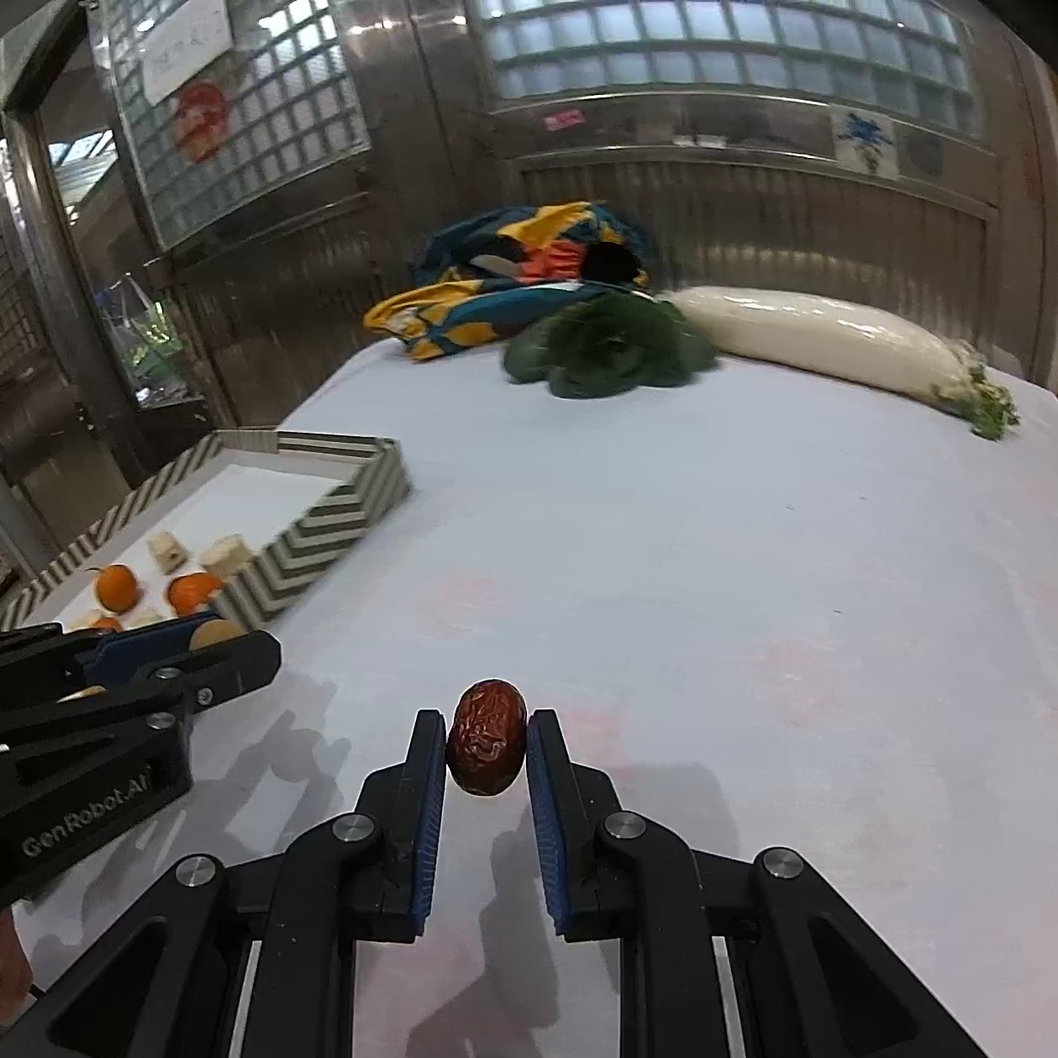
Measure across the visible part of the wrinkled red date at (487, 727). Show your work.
True size ≈ 2.9 cm
Edges: (482, 795), (491, 679)
Size in the image = √((491 - 482)² + (795 - 679)²) = 116 px
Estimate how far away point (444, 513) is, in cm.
29.1
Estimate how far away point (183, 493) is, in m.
0.392
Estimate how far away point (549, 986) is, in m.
0.115
